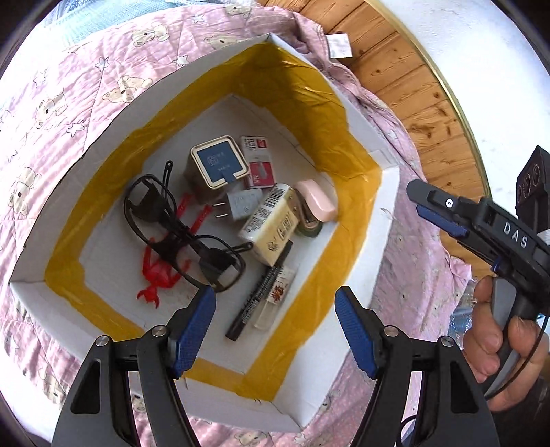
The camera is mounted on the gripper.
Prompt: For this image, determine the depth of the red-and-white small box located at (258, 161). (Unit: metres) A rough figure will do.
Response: 0.24 metres

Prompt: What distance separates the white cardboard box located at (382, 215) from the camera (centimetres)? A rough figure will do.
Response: 20 centimetres

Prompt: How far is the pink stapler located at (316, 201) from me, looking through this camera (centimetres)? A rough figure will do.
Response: 24 centimetres

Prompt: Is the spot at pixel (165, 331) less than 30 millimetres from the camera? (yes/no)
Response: no

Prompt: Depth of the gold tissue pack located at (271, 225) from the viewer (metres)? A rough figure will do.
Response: 0.21 metres

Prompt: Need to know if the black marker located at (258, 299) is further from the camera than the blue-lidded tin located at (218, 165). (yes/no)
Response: yes

